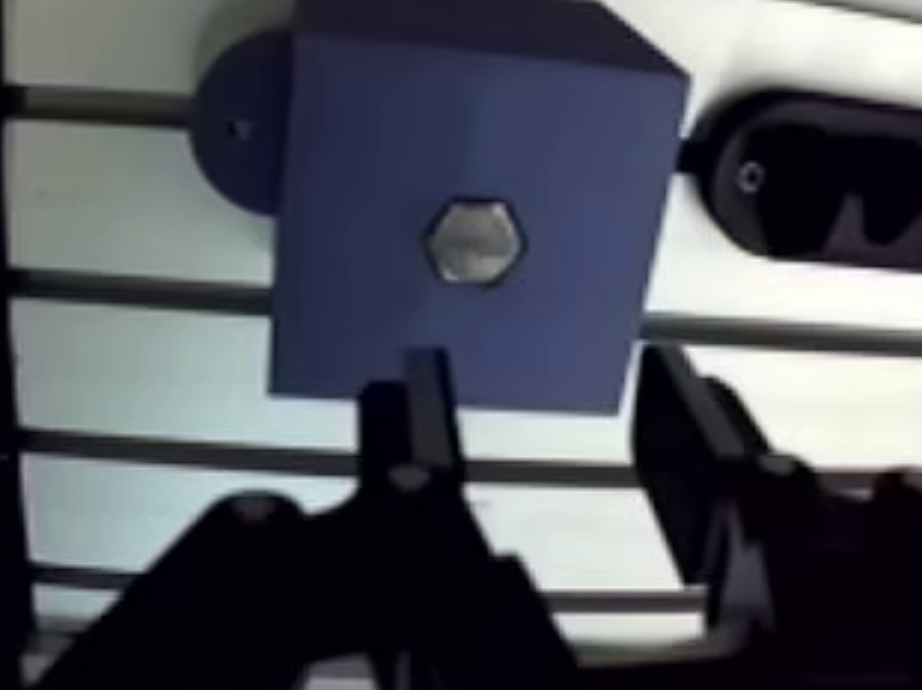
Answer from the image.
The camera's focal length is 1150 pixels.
[request] Could you estimate how far the bolt at <474, 242> is from the camera, in cm?
[reply] About 21.6 centimeters
[request] Not the length, the width: how wide is the bolt at <474, 242>, in cm?
[reply] About 1.8 centimeters
